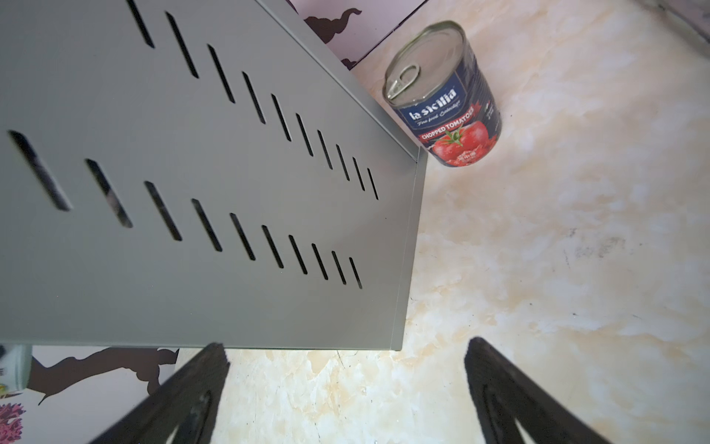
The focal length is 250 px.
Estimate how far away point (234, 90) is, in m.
0.144
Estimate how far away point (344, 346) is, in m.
0.195
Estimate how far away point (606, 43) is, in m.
0.213
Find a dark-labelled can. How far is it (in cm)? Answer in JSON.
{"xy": [437, 94], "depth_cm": 19.2}
